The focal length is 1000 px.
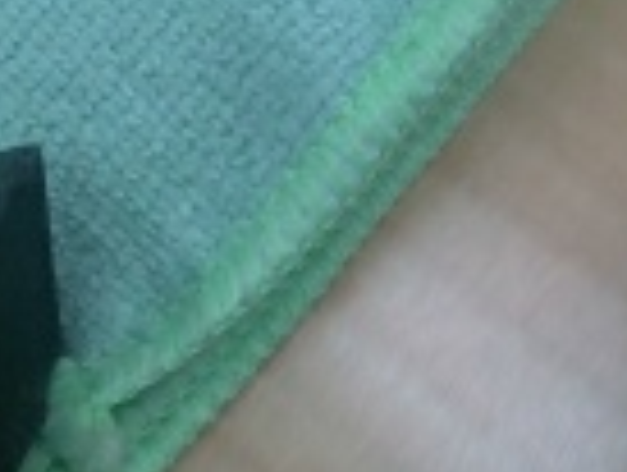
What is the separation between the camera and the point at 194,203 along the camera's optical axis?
9.3 cm

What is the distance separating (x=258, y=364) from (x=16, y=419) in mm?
29

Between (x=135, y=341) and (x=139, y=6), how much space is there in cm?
3.2

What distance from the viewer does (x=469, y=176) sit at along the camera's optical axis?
115 mm

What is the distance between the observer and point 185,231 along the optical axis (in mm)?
92

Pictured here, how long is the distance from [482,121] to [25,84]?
0.052 metres

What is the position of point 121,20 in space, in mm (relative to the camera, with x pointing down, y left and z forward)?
(-21, 18, 95)

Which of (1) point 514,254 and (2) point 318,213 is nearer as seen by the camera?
(2) point 318,213

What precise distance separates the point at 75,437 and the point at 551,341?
0.166 ft

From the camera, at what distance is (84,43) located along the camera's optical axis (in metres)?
0.095

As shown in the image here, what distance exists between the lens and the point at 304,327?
10.7 cm

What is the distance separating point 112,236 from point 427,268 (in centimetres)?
3.6

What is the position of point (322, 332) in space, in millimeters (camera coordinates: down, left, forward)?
(10, -1, 108)

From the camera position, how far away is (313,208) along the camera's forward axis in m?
0.091

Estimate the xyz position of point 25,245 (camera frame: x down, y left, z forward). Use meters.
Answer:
(0.001, 0.024, 0.084)

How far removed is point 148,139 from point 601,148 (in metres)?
0.054

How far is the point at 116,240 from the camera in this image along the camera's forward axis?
93 millimetres

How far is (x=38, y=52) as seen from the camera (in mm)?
96

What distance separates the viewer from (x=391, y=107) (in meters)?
0.091

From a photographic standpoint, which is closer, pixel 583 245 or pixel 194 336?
pixel 194 336
